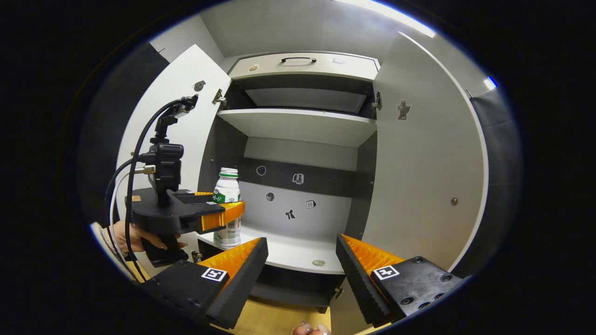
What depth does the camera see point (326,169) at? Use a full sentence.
The z-distance from the camera to point (326,169) is 571 millimeters.
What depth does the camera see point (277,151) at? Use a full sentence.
The z-distance from the camera to point (277,151) is 605 millimeters.
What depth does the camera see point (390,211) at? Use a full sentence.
The z-distance from the camera to point (390,211) is 217 millimeters.
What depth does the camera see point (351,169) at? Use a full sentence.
The z-distance from the camera to point (351,169) is 559 millimeters.
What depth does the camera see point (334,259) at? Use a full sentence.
The z-distance from the camera to point (334,259) is 369 millimeters.
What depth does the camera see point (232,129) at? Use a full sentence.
The z-distance from the camera to point (232,129) is 514 millimeters.
